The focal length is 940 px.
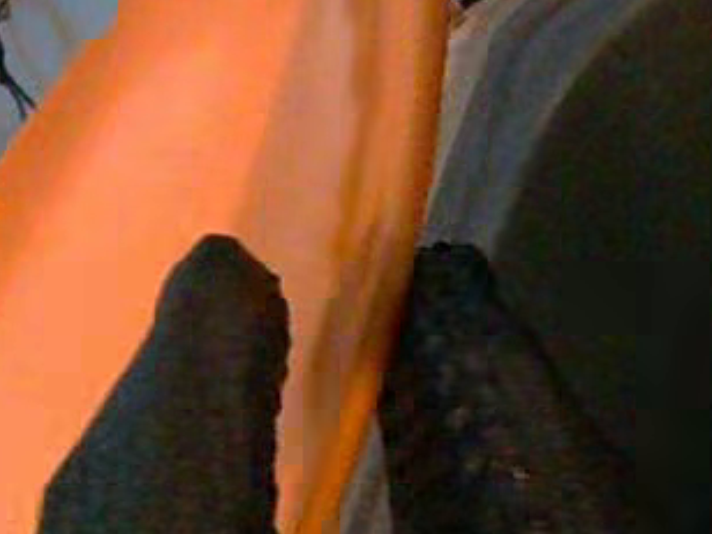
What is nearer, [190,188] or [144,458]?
[144,458]

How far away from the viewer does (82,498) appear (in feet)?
0.21

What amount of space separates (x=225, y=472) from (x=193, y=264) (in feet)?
0.09

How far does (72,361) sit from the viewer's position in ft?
0.70

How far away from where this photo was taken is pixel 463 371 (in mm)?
77

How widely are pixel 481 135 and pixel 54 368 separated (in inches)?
7.85

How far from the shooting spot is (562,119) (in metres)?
0.34

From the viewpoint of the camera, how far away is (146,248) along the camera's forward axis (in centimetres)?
20.7

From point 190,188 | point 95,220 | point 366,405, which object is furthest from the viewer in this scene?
point 95,220

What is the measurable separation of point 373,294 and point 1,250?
0.659 ft

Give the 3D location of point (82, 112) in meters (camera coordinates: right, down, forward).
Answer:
(-0.078, -0.044, 0.252)

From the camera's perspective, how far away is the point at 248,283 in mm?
86

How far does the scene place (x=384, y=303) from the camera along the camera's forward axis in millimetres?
92

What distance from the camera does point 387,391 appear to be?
9.0 centimetres

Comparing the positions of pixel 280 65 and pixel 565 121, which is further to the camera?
pixel 565 121

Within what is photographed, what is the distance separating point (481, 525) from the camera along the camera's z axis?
0.07 m

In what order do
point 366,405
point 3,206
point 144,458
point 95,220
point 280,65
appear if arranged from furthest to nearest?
point 3,206
point 95,220
point 280,65
point 366,405
point 144,458

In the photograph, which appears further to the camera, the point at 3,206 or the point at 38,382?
the point at 3,206

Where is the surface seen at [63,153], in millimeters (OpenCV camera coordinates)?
(-83, -32, 254)

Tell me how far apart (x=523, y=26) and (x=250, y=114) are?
243mm

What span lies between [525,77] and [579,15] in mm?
32

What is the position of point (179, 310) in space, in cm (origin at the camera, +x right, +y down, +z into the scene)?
(-1.6, 0.4, 8.2)
